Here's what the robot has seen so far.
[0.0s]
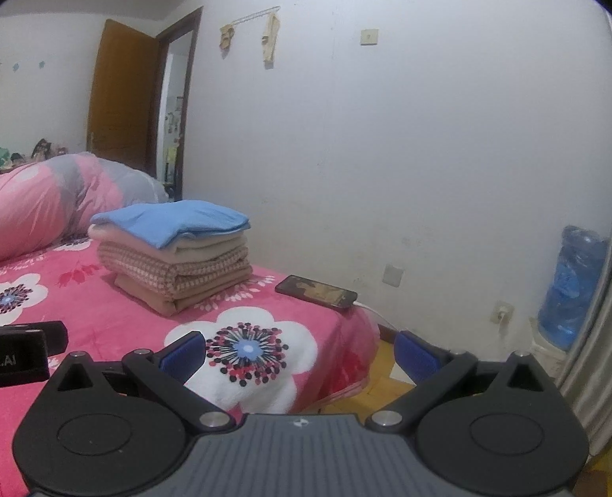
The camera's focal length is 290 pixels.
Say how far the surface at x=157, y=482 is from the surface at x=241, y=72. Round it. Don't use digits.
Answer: one hundred ninety centimetres
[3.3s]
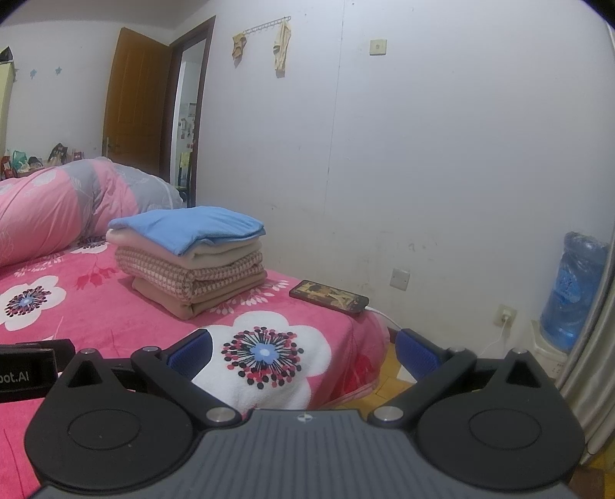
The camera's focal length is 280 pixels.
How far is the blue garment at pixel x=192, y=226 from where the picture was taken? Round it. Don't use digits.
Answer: forty-six centimetres
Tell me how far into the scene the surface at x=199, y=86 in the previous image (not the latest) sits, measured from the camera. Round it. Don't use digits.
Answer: one hundred seventy-nine centimetres
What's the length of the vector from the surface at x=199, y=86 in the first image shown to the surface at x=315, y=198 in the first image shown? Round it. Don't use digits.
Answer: one hundred twenty-seven centimetres
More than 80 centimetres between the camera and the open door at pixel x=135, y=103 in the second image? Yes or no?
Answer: yes
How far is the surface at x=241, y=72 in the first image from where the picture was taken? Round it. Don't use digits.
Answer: one hundred fifty-four centimetres
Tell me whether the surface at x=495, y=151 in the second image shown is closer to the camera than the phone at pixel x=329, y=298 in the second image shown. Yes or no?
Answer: no
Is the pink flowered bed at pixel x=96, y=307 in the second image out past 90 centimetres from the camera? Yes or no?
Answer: no
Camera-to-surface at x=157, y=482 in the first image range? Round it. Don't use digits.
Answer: three centimetres
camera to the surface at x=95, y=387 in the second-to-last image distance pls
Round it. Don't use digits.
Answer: six centimetres
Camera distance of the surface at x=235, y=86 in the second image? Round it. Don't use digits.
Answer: one hundred sixty-one centimetres
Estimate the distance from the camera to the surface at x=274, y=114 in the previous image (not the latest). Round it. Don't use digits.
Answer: one hundred forty-six centimetres
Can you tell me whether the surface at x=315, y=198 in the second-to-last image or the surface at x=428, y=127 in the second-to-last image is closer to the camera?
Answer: the surface at x=428, y=127 in the second-to-last image
